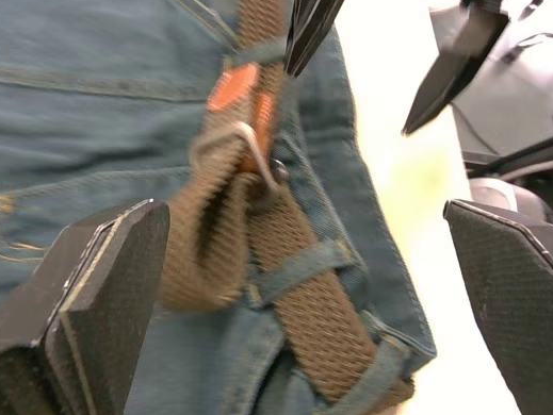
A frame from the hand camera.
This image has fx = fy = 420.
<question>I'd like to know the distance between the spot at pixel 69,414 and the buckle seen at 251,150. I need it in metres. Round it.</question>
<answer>Looks like 0.15 metres.</answer>
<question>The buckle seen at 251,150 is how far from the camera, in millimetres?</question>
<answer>Looks like 203 millimetres.</answer>
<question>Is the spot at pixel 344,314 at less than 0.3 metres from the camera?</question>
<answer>Yep</answer>
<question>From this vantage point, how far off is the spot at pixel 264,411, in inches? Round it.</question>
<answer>Approximately 8 inches.</answer>
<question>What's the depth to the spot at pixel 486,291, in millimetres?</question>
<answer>86 millimetres, roughly.</answer>
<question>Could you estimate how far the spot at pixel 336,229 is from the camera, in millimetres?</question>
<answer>Close to 224 millimetres.</answer>
